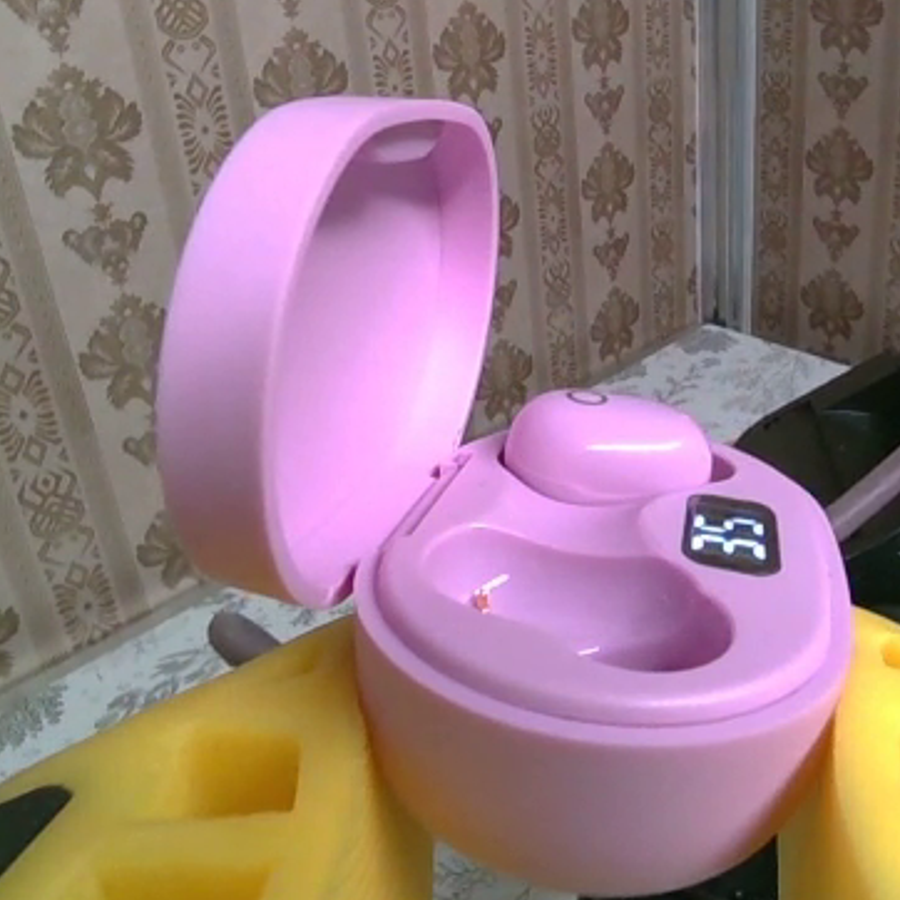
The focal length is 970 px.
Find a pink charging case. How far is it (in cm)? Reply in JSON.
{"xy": [607, 615], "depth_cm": 7.9}
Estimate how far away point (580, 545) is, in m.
0.083
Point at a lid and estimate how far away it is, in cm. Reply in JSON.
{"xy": [326, 329], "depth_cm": 8.9}
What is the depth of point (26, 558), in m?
0.569
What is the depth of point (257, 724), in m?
0.069
